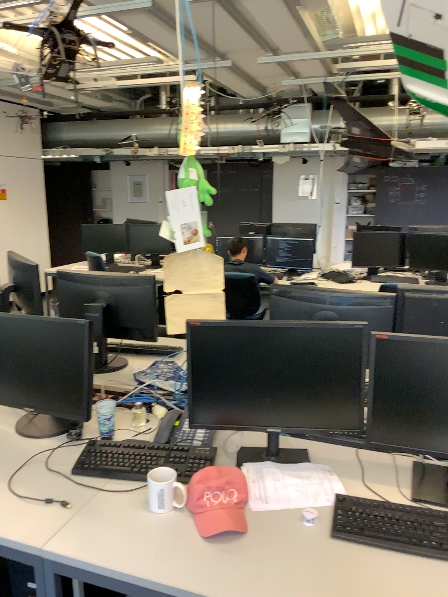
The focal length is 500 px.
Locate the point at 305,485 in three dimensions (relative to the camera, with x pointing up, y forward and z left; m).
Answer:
(-0.59, 1.51, -0.25)

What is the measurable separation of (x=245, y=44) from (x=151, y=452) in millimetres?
3670

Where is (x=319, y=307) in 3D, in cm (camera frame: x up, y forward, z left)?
(-7, 219, -43)

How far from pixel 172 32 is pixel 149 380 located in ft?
9.66

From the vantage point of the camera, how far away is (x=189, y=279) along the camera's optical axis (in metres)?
1.72

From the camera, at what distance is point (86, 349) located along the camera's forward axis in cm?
185

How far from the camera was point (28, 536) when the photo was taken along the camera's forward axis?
1312 mm

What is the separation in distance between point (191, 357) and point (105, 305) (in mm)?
1078

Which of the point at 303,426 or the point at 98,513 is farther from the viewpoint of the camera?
the point at 303,426

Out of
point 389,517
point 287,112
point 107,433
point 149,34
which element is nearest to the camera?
point 389,517

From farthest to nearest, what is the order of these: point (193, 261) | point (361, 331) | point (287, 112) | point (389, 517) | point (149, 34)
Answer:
point (287, 112), point (149, 34), point (193, 261), point (361, 331), point (389, 517)

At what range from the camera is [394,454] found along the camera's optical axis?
1.71m

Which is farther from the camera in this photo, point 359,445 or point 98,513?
point 359,445

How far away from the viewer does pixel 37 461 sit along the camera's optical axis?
5.48 ft

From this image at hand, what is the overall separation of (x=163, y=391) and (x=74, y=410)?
43cm

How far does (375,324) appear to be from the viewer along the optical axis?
2.08 m

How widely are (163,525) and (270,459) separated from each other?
433 mm

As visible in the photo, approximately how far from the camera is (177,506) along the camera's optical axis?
142 centimetres

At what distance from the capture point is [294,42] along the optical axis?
4027mm

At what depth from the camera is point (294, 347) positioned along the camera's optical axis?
153 cm

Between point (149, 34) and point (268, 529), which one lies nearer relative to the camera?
point (268, 529)

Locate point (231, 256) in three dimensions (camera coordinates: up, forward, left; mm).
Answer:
(338, 4746, -76)

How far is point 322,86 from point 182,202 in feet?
11.2
